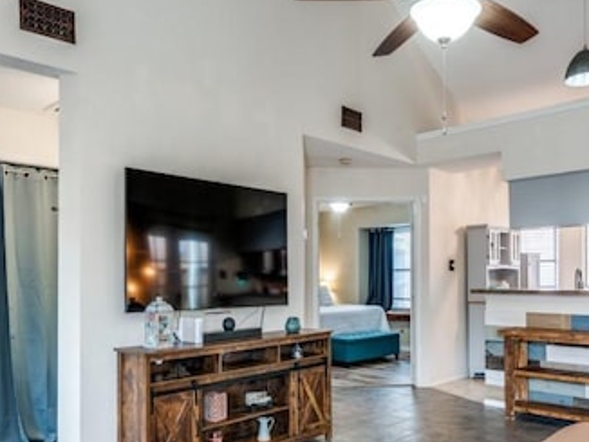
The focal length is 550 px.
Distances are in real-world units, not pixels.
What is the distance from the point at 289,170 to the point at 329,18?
157 cm

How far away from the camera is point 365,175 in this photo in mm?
6447

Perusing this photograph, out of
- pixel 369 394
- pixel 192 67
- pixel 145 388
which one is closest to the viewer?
pixel 145 388

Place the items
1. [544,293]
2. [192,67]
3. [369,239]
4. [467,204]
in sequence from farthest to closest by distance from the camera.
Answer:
[369,239]
[467,204]
[544,293]
[192,67]

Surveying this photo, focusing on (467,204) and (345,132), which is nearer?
(345,132)

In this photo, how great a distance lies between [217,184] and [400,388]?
351 centimetres

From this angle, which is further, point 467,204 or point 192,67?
point 467,204

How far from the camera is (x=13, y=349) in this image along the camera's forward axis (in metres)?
4.02

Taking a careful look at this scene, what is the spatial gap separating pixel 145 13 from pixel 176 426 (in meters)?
2.69

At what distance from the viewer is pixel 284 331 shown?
169 inches

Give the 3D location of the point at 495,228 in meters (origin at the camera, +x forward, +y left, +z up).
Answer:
(6.86, -2.55, -0.11)

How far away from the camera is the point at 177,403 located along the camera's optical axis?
3198 mm

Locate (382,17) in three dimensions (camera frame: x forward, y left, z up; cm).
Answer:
(592, -91, 204)

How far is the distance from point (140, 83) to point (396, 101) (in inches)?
126

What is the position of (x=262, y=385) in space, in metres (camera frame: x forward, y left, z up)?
(4.07, 0.24, -1.26)

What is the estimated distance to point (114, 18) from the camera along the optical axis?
148 inches

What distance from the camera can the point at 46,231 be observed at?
4262 millimetres

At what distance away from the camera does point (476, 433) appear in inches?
165

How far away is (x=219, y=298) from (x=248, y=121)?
144 centimetres

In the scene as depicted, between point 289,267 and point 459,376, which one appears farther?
point 459,376

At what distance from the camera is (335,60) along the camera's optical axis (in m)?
5.36

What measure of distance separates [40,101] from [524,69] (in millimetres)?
4748

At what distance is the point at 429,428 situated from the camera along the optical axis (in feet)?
14.3
